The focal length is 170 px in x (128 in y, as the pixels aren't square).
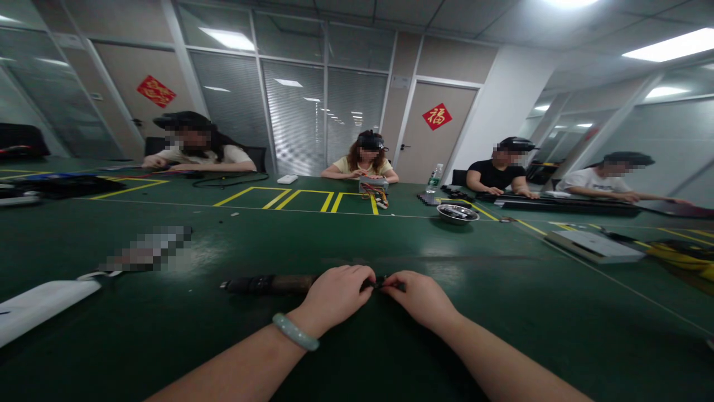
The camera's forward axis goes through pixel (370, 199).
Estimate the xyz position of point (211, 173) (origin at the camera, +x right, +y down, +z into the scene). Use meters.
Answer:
(-0.918, -0.200, 0.997)

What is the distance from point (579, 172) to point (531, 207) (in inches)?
51.63

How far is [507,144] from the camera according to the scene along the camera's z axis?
1.212 metres

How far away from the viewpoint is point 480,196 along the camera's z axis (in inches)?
41.24

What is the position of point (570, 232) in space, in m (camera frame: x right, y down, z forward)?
(0.724, 0.157, 0.619)

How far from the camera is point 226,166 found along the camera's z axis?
1115 millimetres

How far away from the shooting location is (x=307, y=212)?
2.194 feet

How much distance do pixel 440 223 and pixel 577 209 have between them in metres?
0.952

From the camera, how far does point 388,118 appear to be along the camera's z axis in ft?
8.253

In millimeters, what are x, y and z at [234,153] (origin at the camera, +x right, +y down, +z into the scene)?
(-928, -423, 1179)

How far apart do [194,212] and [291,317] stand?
63.9 centimetres

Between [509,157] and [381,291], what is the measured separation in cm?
147.5

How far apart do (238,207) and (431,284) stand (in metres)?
0.727

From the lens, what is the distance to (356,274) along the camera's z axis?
11.89 inches

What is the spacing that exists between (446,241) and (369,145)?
876mm

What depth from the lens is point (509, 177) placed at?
139.4 centimetres

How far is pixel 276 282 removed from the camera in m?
0.305

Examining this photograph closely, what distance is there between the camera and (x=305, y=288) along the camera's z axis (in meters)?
0.305
